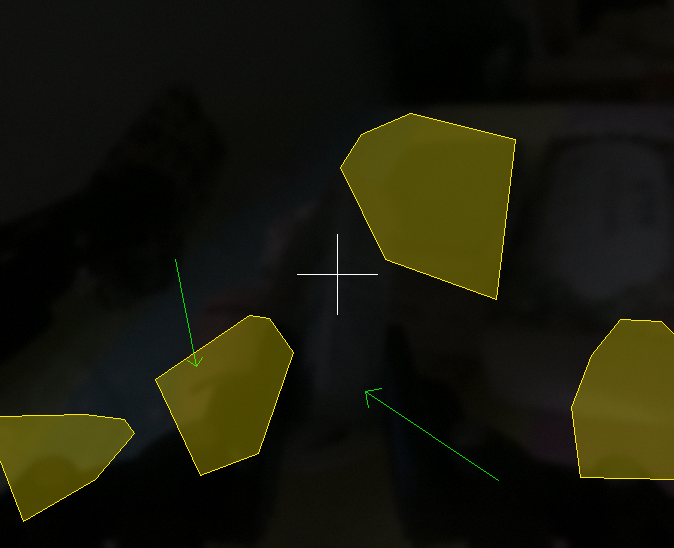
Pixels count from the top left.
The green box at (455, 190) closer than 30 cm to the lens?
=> Yep.
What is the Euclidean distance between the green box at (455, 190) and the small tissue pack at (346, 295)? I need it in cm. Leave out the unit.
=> 11.8
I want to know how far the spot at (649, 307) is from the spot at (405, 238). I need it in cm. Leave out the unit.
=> 9.9
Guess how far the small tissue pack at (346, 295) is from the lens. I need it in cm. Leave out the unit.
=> 11.3
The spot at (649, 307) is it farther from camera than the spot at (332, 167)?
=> Nope.
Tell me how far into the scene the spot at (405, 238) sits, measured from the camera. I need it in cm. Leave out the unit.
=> 20.0
